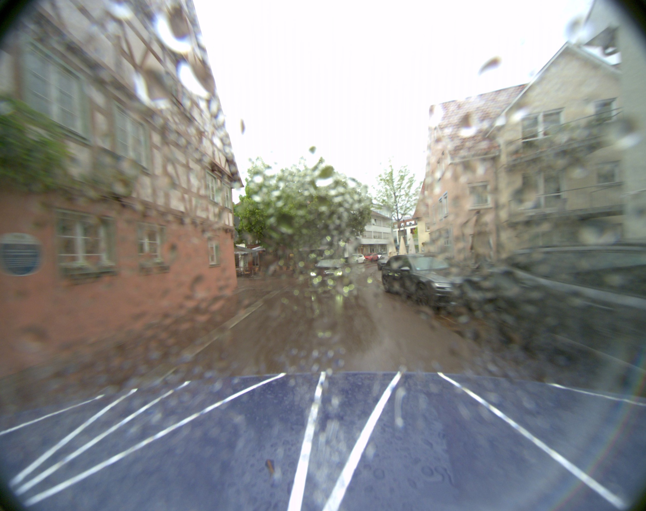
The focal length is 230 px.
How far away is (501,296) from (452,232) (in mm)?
11069

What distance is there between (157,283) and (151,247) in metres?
1.06

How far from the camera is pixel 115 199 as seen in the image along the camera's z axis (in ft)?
15.6

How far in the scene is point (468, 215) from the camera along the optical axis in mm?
12272

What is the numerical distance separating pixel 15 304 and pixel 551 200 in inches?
696

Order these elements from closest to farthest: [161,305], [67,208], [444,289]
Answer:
1. [67,208]
2. [444,289]
3. [161,305]

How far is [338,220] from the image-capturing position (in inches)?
1093

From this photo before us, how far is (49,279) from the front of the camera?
3.70 meters

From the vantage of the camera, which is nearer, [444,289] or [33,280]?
[33,280]

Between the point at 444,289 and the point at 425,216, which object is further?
the point at 425,216

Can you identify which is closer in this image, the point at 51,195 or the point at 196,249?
the point at 51,195

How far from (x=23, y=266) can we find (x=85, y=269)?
0.95 metres

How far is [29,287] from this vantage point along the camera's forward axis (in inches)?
136

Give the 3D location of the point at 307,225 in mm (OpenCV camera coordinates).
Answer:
(-1636, -3269, 22637)

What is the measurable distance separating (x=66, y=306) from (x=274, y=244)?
677 inches

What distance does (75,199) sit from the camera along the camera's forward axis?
404 cm

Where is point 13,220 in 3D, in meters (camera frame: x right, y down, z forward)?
(-4.52, -0.54, 3.29)

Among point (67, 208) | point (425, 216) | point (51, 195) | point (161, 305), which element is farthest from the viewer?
point (425, 216)

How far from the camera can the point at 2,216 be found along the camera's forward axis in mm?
3185

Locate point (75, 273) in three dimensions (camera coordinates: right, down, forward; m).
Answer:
(-4.44, 0.27, 4.06)

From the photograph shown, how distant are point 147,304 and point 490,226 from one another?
14960 mm

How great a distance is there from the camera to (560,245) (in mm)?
10825

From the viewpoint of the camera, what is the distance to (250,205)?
55.1 feet
